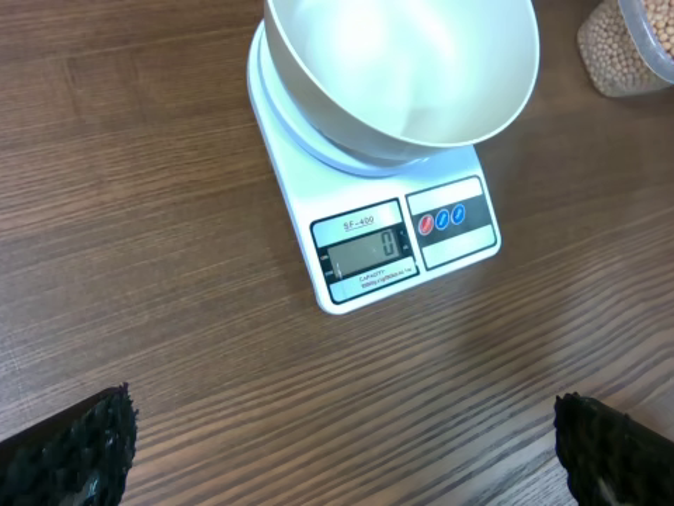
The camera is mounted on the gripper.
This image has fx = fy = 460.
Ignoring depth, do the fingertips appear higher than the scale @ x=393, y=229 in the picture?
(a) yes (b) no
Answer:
b
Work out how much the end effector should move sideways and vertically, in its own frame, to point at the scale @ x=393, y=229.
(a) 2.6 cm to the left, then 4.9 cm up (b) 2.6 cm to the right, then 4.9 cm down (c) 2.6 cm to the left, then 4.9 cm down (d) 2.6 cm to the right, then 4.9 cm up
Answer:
b
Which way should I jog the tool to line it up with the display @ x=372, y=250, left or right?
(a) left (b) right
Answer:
b
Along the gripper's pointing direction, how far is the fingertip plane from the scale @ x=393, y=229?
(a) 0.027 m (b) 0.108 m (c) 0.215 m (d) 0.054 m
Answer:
c
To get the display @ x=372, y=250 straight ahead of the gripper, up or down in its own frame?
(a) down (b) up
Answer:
a
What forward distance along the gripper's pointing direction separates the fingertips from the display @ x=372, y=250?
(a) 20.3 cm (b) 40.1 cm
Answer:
a
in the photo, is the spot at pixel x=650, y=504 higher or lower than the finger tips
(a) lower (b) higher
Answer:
a
